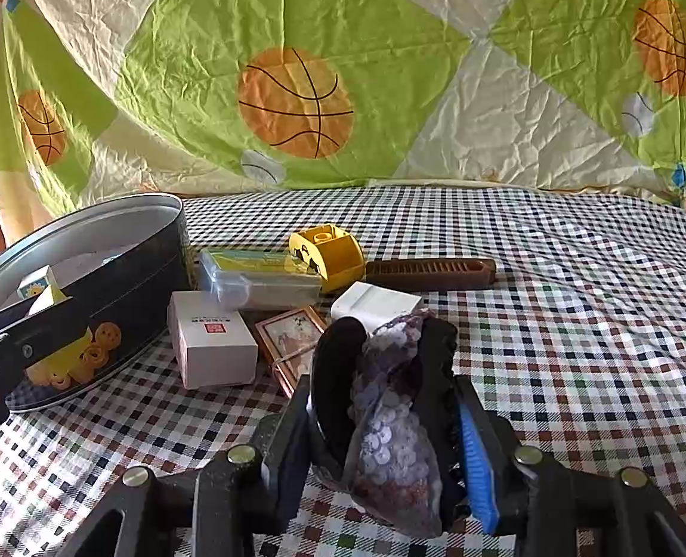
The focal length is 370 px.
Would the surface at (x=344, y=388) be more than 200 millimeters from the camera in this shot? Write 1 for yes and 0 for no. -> 0
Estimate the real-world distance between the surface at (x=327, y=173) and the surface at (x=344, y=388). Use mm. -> 444 millimeters.
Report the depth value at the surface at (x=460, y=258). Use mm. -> 277 millimeters.
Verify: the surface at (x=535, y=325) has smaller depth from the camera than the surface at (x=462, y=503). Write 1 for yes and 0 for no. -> 0
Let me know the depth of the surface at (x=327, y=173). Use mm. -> 505 millimeters.
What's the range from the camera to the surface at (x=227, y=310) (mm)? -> 217 millimeters.
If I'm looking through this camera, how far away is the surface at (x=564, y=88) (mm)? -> 373 millimeters.
